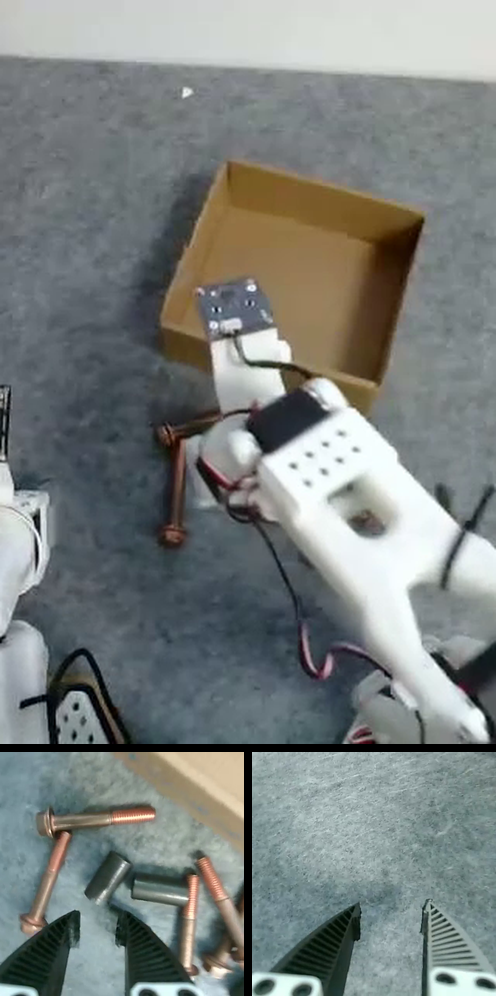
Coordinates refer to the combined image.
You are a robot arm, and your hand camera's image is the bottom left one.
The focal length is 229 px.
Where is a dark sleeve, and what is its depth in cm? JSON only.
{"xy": [107, 885], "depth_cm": 14.4}
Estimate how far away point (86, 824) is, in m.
0.15
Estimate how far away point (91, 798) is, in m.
0.15
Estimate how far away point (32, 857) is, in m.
0.16
